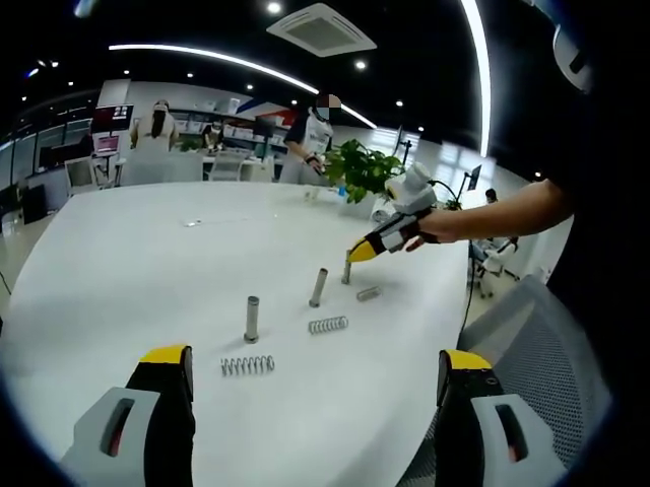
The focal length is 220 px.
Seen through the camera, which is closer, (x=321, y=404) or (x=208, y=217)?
(x=321, y=404)

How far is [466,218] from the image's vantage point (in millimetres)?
291

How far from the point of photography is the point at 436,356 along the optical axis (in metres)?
0.245

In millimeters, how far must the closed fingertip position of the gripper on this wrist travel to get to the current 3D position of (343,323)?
169

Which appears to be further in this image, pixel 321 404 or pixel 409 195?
pixel 409 195

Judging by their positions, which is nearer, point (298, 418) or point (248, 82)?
point (298, 418)

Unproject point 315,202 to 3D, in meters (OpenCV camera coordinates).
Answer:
(-0.033, -0.231, 1.004)

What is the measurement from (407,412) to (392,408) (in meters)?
0.019

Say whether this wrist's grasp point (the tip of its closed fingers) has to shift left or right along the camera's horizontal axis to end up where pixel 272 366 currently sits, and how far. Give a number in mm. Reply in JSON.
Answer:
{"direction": "left", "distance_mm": 54}

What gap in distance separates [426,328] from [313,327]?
0.613 ft

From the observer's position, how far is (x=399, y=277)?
45.8cm

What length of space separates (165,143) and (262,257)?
2009 millimetres

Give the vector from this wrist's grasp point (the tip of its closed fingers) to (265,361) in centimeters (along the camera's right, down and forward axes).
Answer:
(-6.2, 5.5, 7.8)

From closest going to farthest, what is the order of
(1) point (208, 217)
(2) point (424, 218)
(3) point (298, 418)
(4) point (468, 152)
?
(3) point (298, 418), (2) point (424, 218), (1) point (208, 217), (4) point (468, 152)

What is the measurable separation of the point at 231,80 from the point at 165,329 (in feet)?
17.033

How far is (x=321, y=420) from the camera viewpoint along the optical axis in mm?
147

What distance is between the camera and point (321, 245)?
525 mm

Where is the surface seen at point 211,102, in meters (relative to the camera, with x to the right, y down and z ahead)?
(-2.339, -3.138, 3.296)

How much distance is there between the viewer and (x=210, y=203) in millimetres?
634

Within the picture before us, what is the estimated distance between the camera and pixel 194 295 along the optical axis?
0.249 meters

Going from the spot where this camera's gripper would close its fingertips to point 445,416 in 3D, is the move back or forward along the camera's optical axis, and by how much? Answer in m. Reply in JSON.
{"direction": "back", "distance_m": 0.061}

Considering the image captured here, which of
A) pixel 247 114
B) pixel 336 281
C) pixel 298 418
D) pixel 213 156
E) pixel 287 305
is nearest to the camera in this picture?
pixel 298 418

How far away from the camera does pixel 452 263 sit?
2.171ft

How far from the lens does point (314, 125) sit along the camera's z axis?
1358mm

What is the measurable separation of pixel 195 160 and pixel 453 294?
4.178ft

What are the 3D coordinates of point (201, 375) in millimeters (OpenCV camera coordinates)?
(-114, 118, 154)

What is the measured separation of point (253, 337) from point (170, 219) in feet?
1.404
